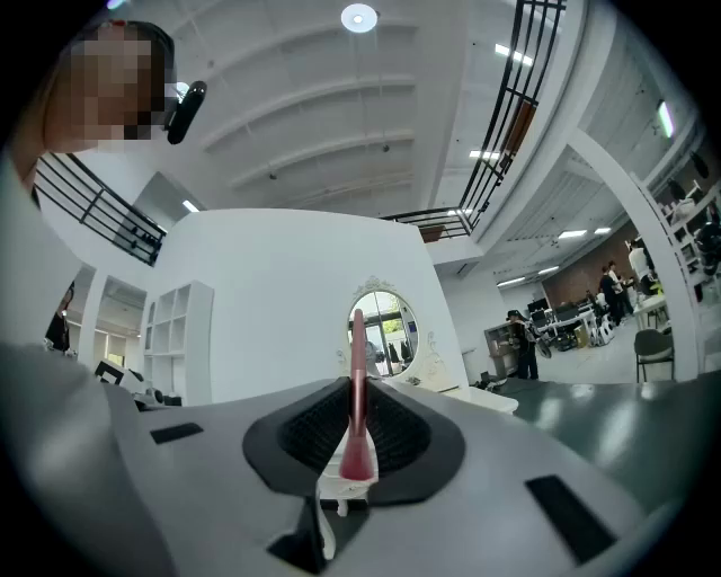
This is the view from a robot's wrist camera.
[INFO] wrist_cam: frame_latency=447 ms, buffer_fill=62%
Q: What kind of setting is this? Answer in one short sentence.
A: It is a large indoor space with white walls, a high ceiling and railings on an upper level.
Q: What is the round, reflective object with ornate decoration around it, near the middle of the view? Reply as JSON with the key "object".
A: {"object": "mirror"}
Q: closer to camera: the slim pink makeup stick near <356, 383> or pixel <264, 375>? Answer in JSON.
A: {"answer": "slim pink makeup stick near <356, 383>"}
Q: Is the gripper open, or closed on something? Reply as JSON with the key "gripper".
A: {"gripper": "closed on something"}
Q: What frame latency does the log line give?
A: 447 ms
